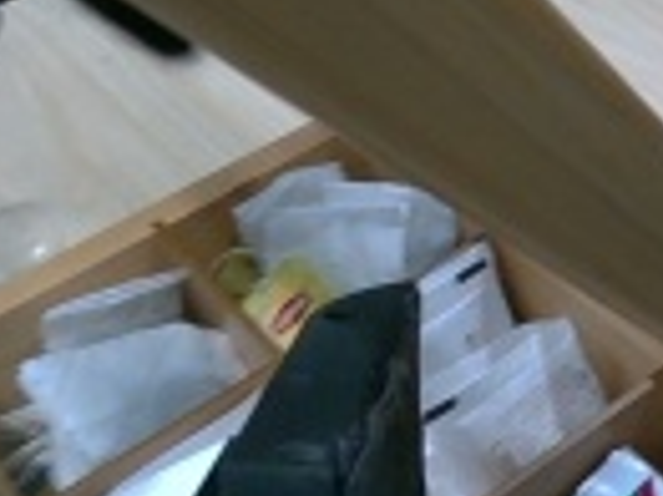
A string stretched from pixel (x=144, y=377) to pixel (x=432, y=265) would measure 3 inches.
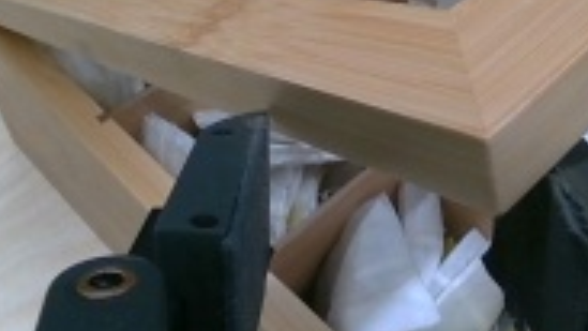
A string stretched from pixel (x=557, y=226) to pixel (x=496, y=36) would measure 1 inch.
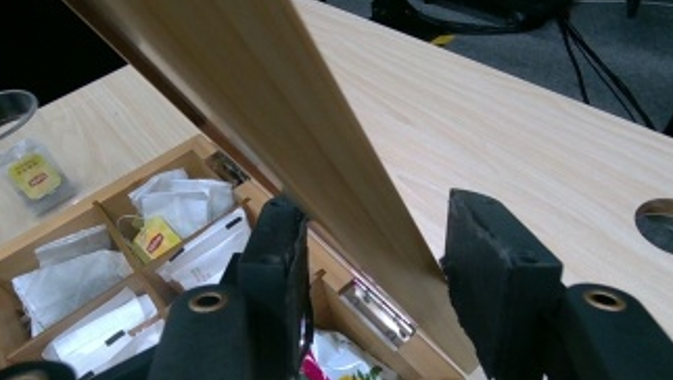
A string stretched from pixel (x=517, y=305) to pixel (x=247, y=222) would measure 8 inches.
